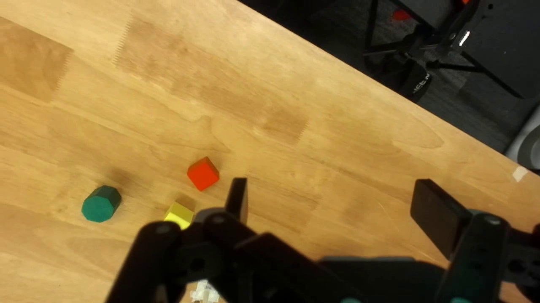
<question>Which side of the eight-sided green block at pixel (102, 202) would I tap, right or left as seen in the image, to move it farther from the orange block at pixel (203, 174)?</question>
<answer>Right.</answer>
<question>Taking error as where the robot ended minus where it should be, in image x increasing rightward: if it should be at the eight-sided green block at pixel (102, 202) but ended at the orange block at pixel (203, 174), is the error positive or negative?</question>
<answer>Positive.</answer>
